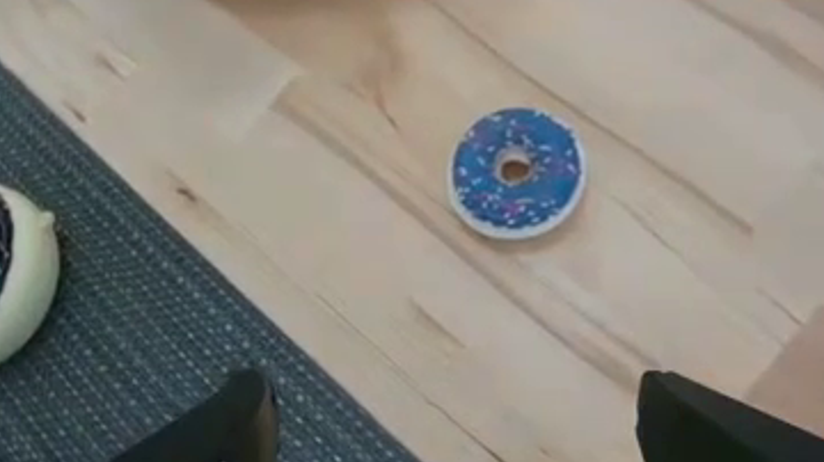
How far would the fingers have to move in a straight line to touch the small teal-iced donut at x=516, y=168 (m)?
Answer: It's 0.171 m.
